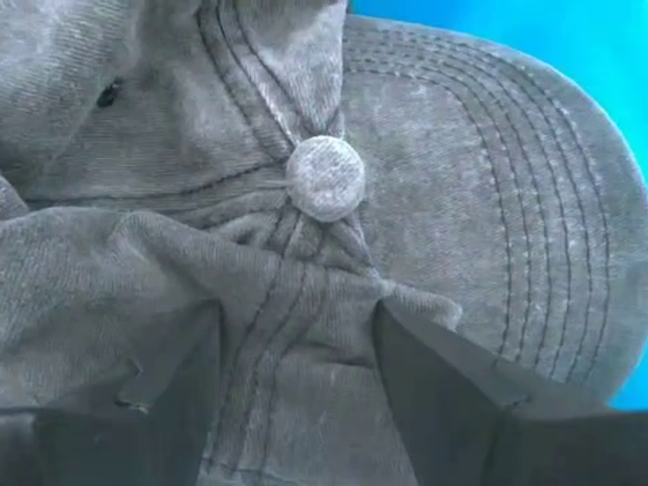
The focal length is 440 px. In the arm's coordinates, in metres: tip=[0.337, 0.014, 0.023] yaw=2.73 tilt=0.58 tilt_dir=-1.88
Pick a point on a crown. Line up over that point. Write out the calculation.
Crown: pixel (290, 290)
Going straight down, the gripper lands at: (302, 320)
Error right in the picture ≈ -0.002 m
Error up in the picture ≈ 0.005 m
Picture right, in the arm's axes = (cos(yaw), sin(yaw)) = (cos(2.73), sin(2.73)) = (-0.916, 0.400)
Picture up, in the arm's axes = (-sin(yaw), cos(yaw)) = (-0.400, -0.916)
Move = error right · picture right + error up · picture up = -0.002 · (-0.916, 0.400) + 0.005 · (-0.400, -0.916) = (0.000, -0.005) m
New position = tip + move = (0.337, 0.014) + (0.000, -0.005) = (0.337, 0.009) m
Length of the move = √(0.000² + (-0.005)²) = 0.005 m
Already lined up (within 0.02 m)? 0.005 < 0.02, so yes
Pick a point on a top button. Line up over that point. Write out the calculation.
Top button: pixel (326, 177)
Going straight down, the gripper lands at: (302, 320)
Error right in the picture ≈ 0.006 m
Error up in the picture ≈ 0.031 m
Picture right, in the arm's axes = (cos(yaw), sin(yaw)) = (cos(2.73), sin(2.73)) = (-0.916, 0.400)
Picture up, in the arm's axes = (-sin(yaw), cos(yaw)) = (-0.400, -0.916)
Move = error right · picture right + error up · picture up = 0.006 · (-0.916, 0.400) + 0.031 · (-0.400, -0.916) = (-0.018, -0.026) m
New position = tip + move = (0.337, 0.014) + (-0.018, -0.026) = (0.319, -0.012) m
Length of the move = √((-0.018)² + (-0.026)²) = 0.032 m
Already lined up (within 0.02 m)? 0.032 ≥ 0.02, so no
